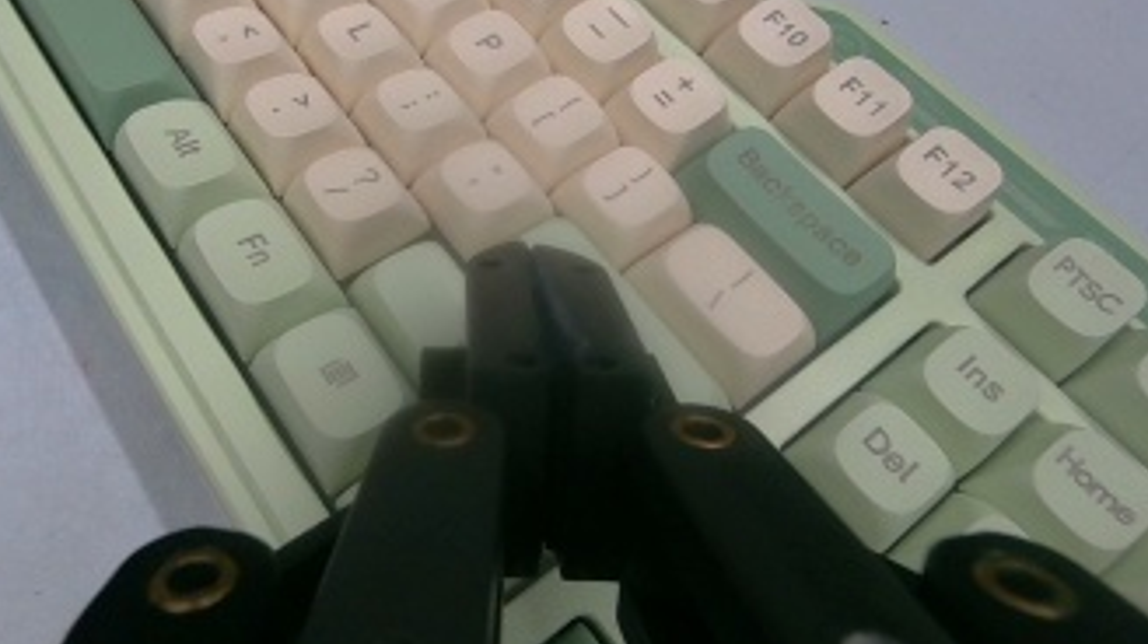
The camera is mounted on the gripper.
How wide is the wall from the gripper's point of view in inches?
This photo doesn't show any wall.
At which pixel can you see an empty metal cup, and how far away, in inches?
I can't tell, because I don't see any empty metal cup.
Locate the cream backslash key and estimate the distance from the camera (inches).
(722, 309), 4.5 inches
